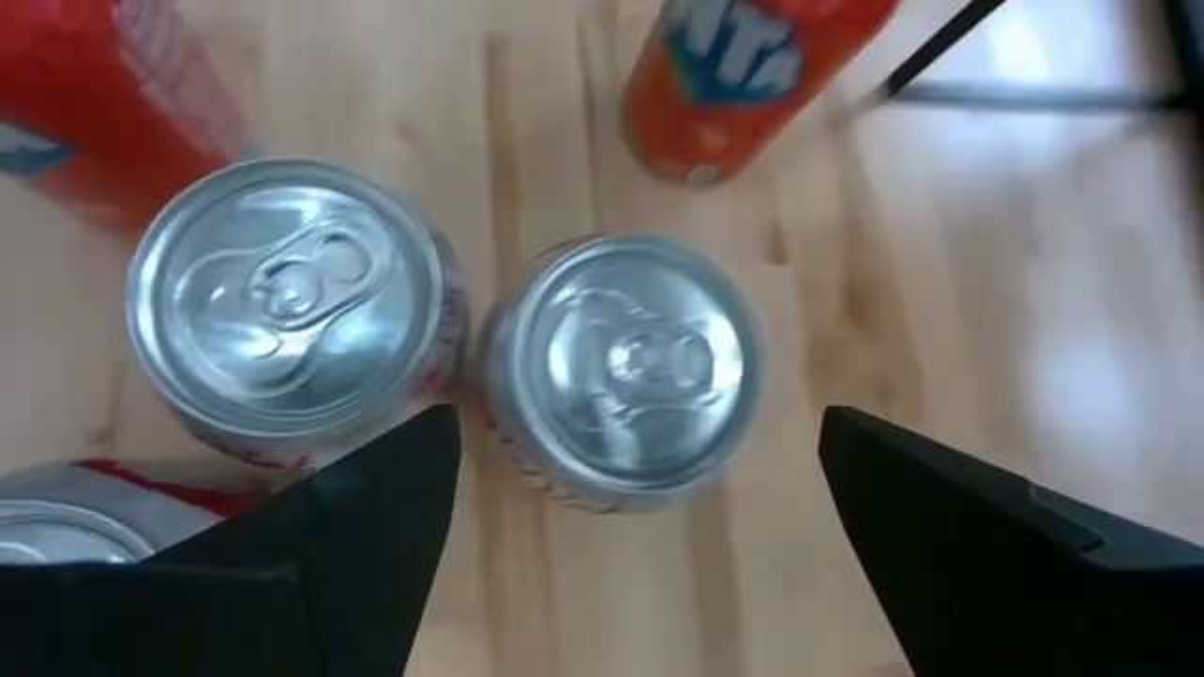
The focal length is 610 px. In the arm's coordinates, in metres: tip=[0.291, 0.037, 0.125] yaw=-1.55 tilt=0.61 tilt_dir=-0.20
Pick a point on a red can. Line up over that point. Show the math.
Red can: at (123, 125)
Going straight down, the gripper lands at: (641, 441)
Offset right in the picture: about -0.126 m
Offset up in the picture: about 0.079 m
Picture right, in the arm's axes = (cos(yaw), sin(yaw)) = (cos(-1.55), sin(-1.55)) = (0.021, -1.000)
Picture up, in the arm's axes = (-sin(yaw), cos(yaw)) = (1.000, 0.021)
Move = offset right * picture right + offset up * picture up = -0.126 * (0.021, -1.000) + 0.079 * (1.000, 0.021) = (0.076, 0.128) m
Target = tip + move = (0.291, 0.037) + (0.076, 0.128) = (0.367, 0.165) m
Length of the move = sqrt(0.076^2 + 0.128^2) = 0.149 m
Lined up before the move (within 0.02 m)? 0.149 >= 0.02, so no
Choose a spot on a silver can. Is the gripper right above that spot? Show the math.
Silver can: at (298, 301)
Going straight down, the gripper lands at: (641, 441)
Offset right in the picture: about -0.067 m
Offset up in the picture: about 0.024 m
Picture right, in the arm's axes = (cos(yaw), sin(yaw)) = (cos(-1.55), sin(-1.55)) = (0.021, -1.000)
Picture up, in the arm's axes = (-sin(yaw), cos(yaw)) = (1.000, 0.021)
Move = offset right * picture right + offset up * picture up = -0.067 * (0.021, -1.000) + 0.024 * (1.000, 0.021) = (0.023, 0.068) m
Target = tip + move = (0.291, 0.037) + (0.023, 0.068) = (0.314, 0.105) m
Length of the move = sqrt(0.023^2 + 0.068^2) = 0.072 m
Lined up (within 0.02 m)? 0.072 >= 0.02, so no
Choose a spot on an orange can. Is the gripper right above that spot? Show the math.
Orange can: at (742, 57)
Going straight down, the gripper lands at: (641, 441)
Offset right in the picture: about 0.040 m
Offset up in the picture: about 0.119 m
Picture right, in the arm's axes = (cos(yaw), sin(yaw)) = (cos(-1.55), sin(-1.55)) = (0.021, -1.000)
Picture up, in the arm's axes = (-sin(yaw), cos(yaw)) = (1.000, 0.021)
Move = offset right * picture right + offset up * picture up = 0.040 * (0.021, -1.000) + 0.119 * (1.000, 0.021) = (0.120, -0.038) m
Target = tip + move = (0.291, 0.037) + (0.120, -0.038) = (0.411, -0.001) m
Length of the move = sqrt(0.120^2 + (-0.038)^2) = 0.126 m
Lined up (within 0.02 m)? 0.126 >= 0.02, so no
